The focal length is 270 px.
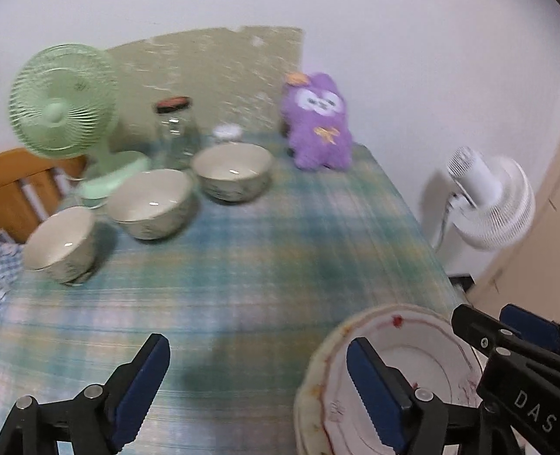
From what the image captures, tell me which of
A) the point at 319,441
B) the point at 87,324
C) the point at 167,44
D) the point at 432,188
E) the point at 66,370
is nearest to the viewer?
the point at 319,441

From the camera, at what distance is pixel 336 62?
50.7cm

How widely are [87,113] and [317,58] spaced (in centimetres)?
46.1

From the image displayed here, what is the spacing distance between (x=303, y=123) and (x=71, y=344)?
0.522 meters

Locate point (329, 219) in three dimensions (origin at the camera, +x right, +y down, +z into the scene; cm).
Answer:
(7.6, -1.3, 40.9)

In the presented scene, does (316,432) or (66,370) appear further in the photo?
(66,370)

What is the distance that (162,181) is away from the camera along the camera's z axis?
374mm

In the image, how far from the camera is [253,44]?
46.6 cm

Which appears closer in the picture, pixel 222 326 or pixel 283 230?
pixel 222 326

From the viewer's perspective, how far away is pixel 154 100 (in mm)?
518

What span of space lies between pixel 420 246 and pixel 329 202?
0.166m

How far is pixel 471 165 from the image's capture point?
1.644 feet

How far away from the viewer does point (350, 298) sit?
0.304 meters

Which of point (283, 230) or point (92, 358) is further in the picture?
point (283, 230)

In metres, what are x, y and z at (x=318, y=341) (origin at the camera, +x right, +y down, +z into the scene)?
(0.042, 0.119, 0.262)

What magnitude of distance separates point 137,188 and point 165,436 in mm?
336

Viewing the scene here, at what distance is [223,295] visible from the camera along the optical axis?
0.299 metres

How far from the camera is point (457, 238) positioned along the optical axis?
958 mm

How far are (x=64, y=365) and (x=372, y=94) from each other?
76.4 centimetres

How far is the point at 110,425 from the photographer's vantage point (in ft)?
0.157

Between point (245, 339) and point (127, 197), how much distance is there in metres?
0.266

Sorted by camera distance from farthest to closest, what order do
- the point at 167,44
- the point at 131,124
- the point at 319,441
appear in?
the point at 131,124
the point at 167,44
the point at 319,441

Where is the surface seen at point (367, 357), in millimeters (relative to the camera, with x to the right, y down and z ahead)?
(34, 48, 88)
